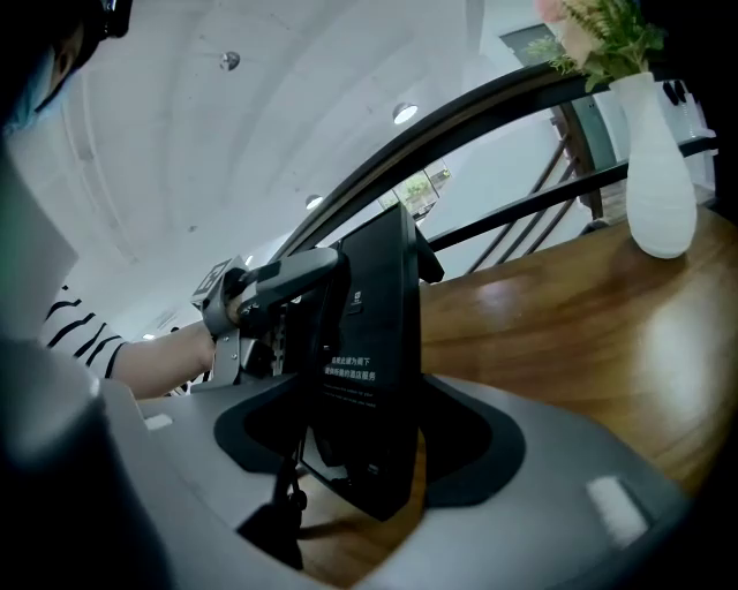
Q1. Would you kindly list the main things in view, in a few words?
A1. Vase with flowers, black device, table, railing, gripper, person's arm

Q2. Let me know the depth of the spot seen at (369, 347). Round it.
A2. Roughly 11 cm.

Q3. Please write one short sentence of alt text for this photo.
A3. A fisheye view shows a gripper around a black device near a white vase of flowers.

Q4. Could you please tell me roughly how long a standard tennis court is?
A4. About 23.8 metres (78 feet)

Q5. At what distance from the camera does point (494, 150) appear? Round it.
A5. Maybe 122 cm.

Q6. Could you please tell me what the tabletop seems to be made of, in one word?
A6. Wood

